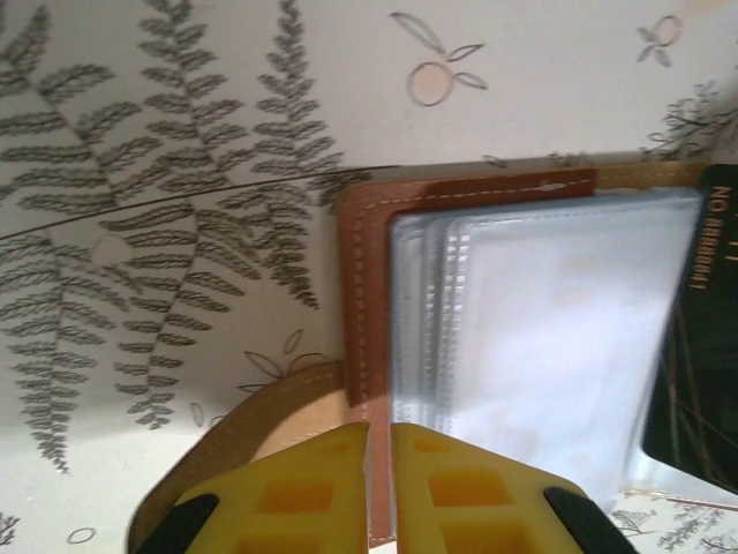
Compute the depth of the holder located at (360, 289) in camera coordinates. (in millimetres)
95 mm
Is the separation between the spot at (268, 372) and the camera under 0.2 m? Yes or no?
yes
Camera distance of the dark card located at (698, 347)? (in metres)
0.111 m
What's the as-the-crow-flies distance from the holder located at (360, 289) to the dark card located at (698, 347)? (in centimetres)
8.7 cm
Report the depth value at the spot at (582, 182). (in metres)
0.097 m
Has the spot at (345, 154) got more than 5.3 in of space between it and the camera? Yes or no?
no
